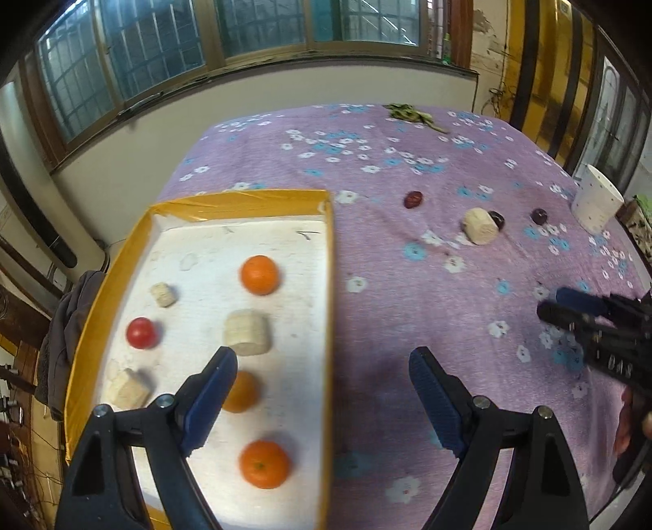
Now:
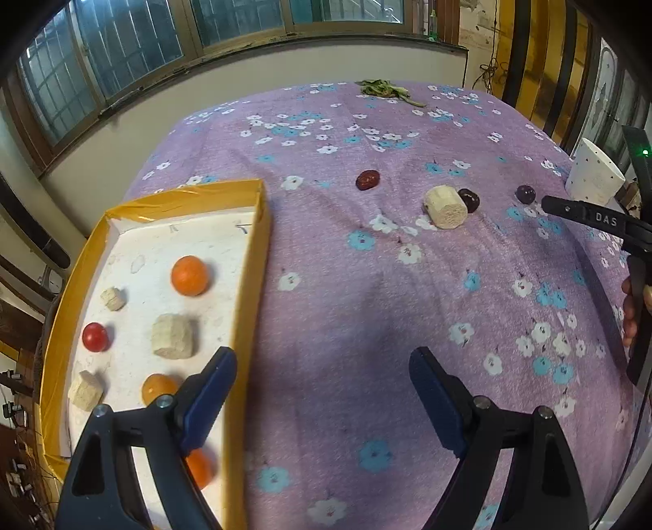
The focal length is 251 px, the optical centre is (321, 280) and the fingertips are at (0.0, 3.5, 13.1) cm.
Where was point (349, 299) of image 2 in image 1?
[411, 300]
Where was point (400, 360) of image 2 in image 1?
[456, 351]
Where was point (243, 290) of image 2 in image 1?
[331, 288]
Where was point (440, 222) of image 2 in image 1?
[476, 238]
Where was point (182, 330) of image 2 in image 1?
[261, 325]
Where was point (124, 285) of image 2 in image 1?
[174, 282]
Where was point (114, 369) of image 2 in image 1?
[165, 367]
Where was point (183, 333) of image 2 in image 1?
[262, 328]
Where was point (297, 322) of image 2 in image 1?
[368, 320]
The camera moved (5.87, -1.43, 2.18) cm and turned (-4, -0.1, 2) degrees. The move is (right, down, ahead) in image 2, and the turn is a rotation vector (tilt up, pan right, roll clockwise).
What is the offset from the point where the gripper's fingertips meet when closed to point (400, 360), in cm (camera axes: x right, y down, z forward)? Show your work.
Match in image 1: (456, 351)
Lens distortion: too large to triangulate
Depth by eye ~ 16.1 cm
Right of the camera ~ 5.4 cm
Down from the camera ~ 5.5 cm
Offset = (right, down, depth) - fingertips = (5.4, 5.5, 16.1) - (0.0, 3.5, 13.1) = (5.4, 2.0, 3.0) cm
Between the fingers? no
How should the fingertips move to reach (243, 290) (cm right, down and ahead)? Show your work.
Match in image 1: (331, 288)
Lens distortion: small
With the camera's turn undone = (331, 288) rotated by (4, 0.1, -2) degrees = (331, 270)
Disparity in x = 331 - 243 = 88 px
Pixels from centre = 331 - 321 = 10 px
Depth = (focal length * move right - pixels from centre * move ahead) / disparity = (251 * 5.87 - 10 * 2.18) / 88 = (1473.37 - 21.8) / 88 = 1451.57 / 88 = 16.5 cm
Right of the camera ~ -5.4 cm
Down from the camera ~ 0.6 cm
Offset = (right, down, depth) - fingertips = (-5.4, 0.6, 16.5) - (0.0, 3.5, 13.1) = (-5.4, -2.9, 3.4) cm
Between the fingers? no
